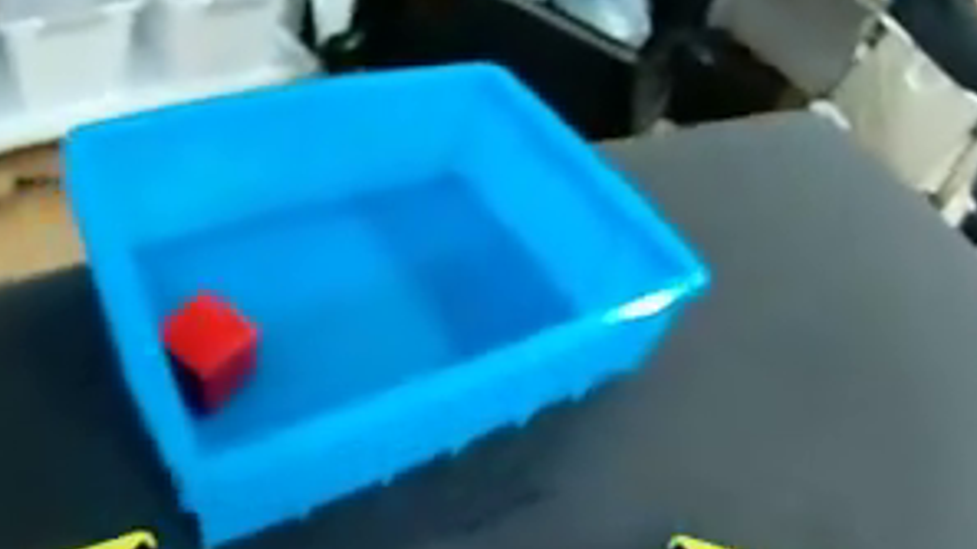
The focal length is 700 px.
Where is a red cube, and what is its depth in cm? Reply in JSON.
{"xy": [208, 350], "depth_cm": 24.6}
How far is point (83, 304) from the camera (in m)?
0.287
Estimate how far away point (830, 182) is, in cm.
54.3
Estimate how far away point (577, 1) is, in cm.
167.9
